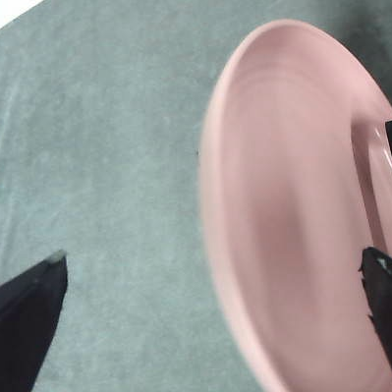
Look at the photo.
Sideways move to line up with the pink plate at 306,236, please. Report lengths in meters. 0.044 metres to the right
Tell me how much farther the gripper must advance to line up with the pink plate at 306,236. Report lengths in meters. 0.090 metres
